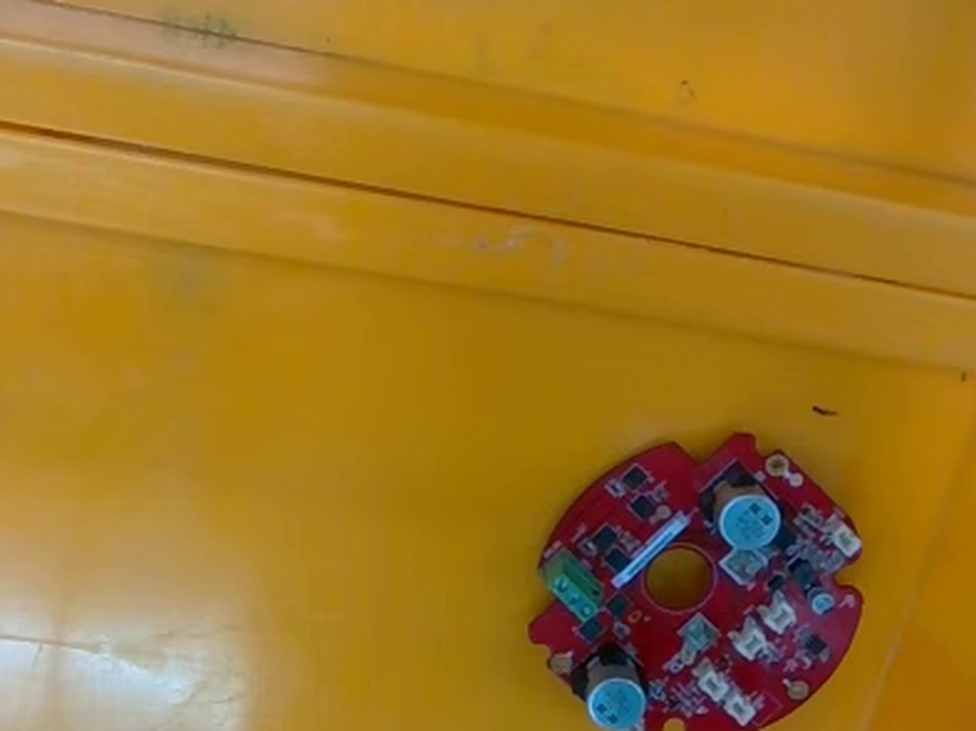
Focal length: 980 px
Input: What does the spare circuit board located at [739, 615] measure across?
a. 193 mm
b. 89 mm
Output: b
